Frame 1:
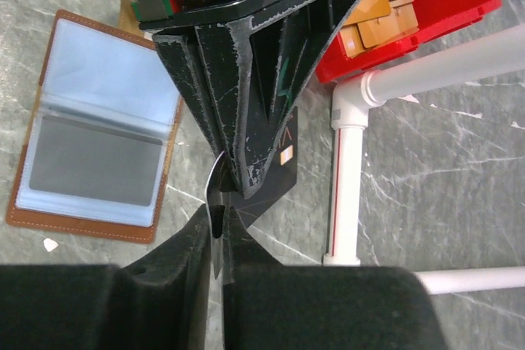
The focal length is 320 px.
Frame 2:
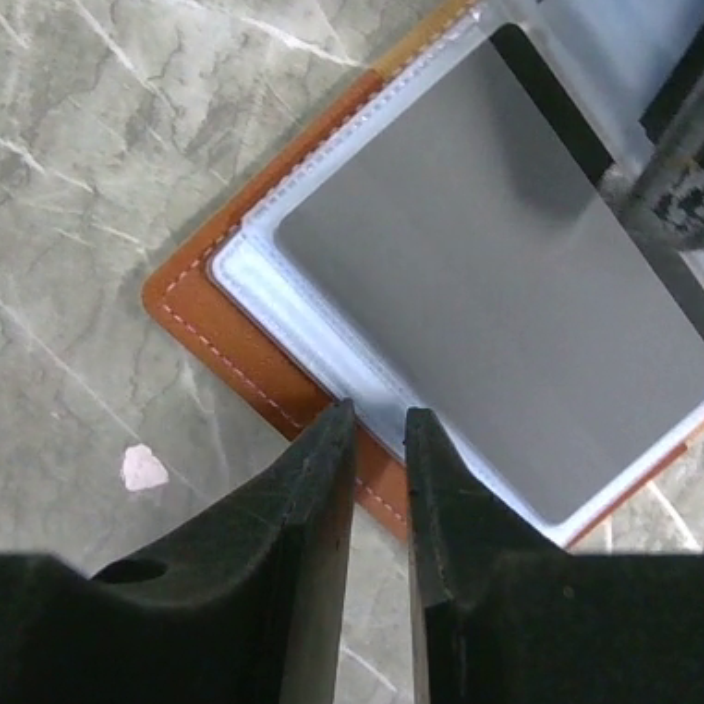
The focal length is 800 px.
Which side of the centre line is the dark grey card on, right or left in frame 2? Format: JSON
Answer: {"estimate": "right"}
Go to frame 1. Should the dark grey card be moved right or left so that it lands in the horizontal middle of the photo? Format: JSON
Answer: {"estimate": "right"}
